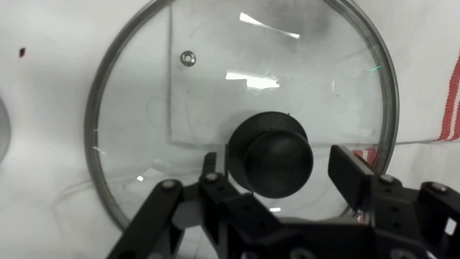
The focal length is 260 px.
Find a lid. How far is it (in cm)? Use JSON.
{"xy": [213, 62], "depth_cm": 20.3}
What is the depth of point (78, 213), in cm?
21.1
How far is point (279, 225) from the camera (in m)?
0.087
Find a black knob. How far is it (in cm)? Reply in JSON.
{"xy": [278, 159], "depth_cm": 16.9}
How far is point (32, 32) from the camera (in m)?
0.179
